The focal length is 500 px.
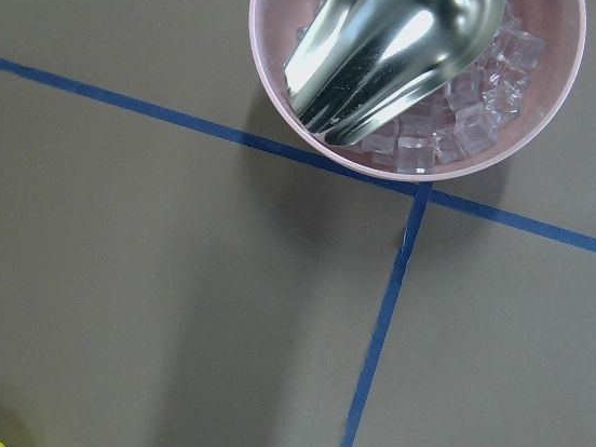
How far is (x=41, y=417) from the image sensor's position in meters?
0.386

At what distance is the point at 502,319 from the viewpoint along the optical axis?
370mm

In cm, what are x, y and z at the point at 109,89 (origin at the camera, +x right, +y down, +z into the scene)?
(-15.1, -10.8, 40.9)

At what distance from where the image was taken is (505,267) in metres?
0.373

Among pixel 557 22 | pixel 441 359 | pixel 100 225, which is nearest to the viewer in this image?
pixel 557 22

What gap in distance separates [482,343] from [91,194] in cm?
32.4

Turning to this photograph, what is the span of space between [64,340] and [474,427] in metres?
0.319

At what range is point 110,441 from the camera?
0.381m

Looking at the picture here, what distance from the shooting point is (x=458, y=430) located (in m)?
0.364

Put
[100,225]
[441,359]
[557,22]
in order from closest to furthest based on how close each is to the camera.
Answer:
1. [557,22]
2. [441,359]
3. [100,225]

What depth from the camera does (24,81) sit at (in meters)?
0.415

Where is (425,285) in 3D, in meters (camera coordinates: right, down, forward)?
(0.098, 0.047, 0.376)

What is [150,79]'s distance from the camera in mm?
408

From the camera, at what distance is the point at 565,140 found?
380 millimetres

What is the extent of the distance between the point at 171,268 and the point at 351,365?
158mm

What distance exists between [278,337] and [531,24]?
286mm

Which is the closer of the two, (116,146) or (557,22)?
(557,22)

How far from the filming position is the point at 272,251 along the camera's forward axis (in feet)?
1.270

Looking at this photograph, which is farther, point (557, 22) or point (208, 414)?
point (208, 414)

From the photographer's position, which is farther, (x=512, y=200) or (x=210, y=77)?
(x=210, y=77)

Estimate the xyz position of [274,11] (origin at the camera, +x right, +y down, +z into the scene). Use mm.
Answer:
(-15, -142, 339)

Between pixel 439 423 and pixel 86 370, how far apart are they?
0.271 metres

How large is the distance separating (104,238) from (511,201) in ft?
1.042
